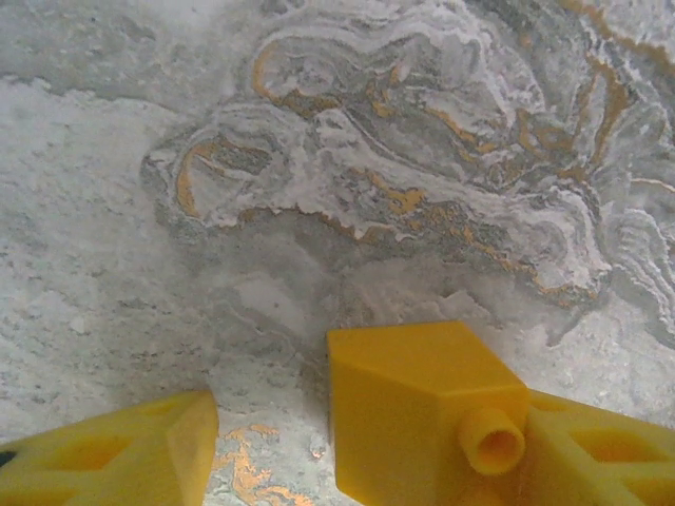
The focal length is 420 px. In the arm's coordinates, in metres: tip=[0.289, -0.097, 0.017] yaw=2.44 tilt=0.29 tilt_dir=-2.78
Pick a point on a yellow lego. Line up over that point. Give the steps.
Yellow lego: pixel (422, 412)
Going straight down, the gripper lands at: (348, 409)
Gap right in the image ≈ 0.008 m
Gap up in the image ≈ 0.014 m
Image right, in the arm's axes = (cos(yaw), sin(yaw)) = (cos(2.44), sin(2.44)) = (-0.764, 0.645)
Image up, in the arm's axes = (-sin(yaw), cos(yaw)) = (-0.645, -0.764)
Move = gap right × image right + gap up × image up = 0.008 × (-0.764, 0.645) + 0.014 × (-0.645, -0.764) = (-0.015, -0.006) m
Target = tip + move = (0.289, -0.097) + (-0.015, -0.006) = (0.274, -0.103) m
Length of the move = √((-0.015)² + (-0.006)²) = 0.016 m
Lined up before moving (within 0.02 m)? 0.016 < 0.02, so yes
